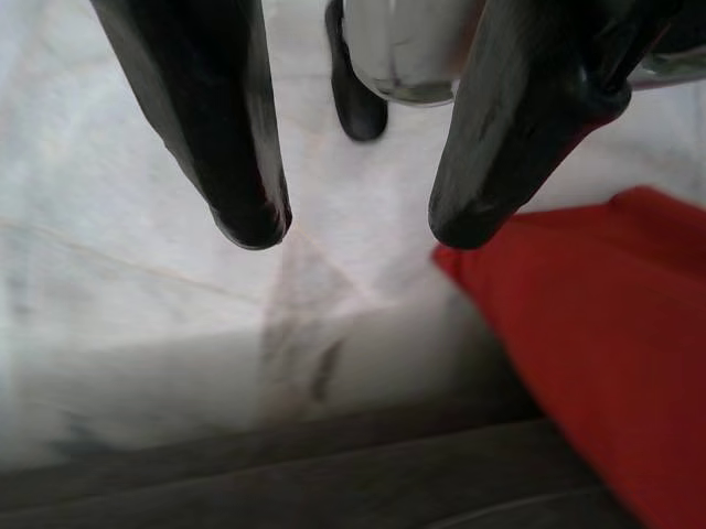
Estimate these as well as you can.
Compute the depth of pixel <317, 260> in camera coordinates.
~63.3 centimeters
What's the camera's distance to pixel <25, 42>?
~55.2 centimeters
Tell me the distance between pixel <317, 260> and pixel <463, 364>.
~31.1 centimeters
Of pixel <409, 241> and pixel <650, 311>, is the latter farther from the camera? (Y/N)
N
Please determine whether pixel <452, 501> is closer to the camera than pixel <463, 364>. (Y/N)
Y
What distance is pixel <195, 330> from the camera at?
~63.6 centimeters
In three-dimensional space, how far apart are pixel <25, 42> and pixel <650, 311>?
~74.8 centimeters
